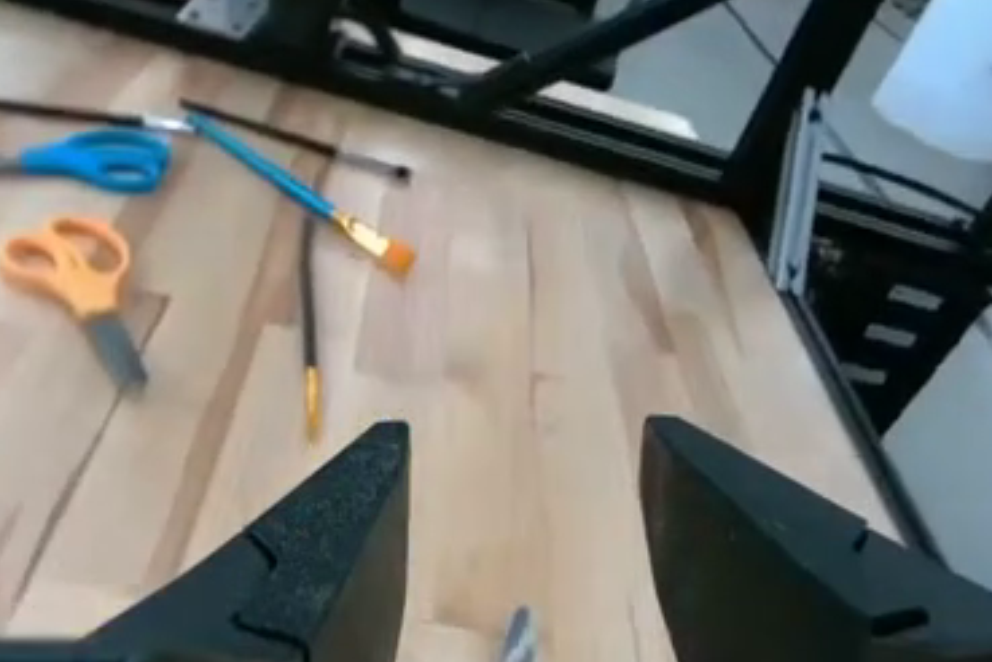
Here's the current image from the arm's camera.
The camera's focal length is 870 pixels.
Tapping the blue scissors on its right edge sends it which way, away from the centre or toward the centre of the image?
away from the centre
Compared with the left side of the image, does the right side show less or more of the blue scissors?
less
